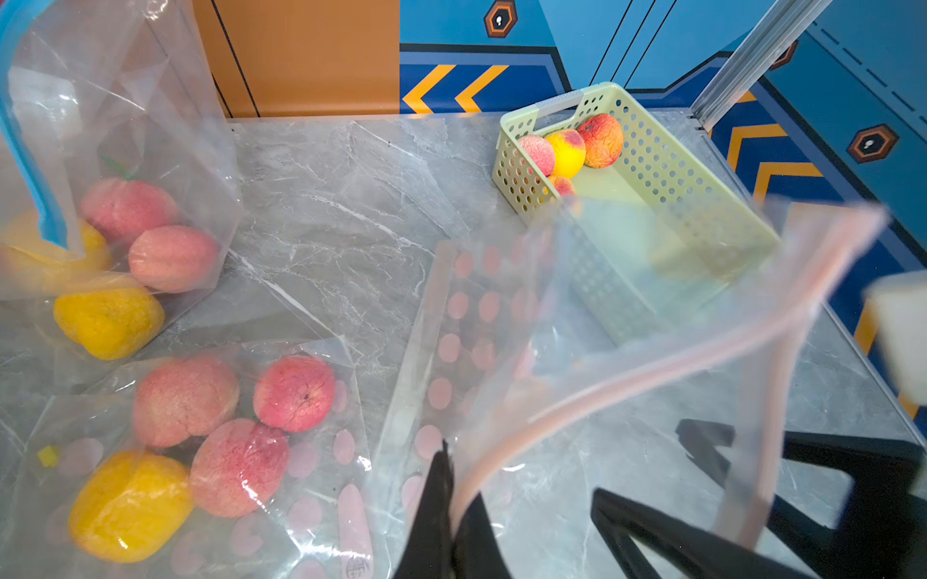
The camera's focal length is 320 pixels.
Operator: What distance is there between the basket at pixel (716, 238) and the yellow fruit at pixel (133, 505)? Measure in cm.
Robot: About 61.0 centimeters.
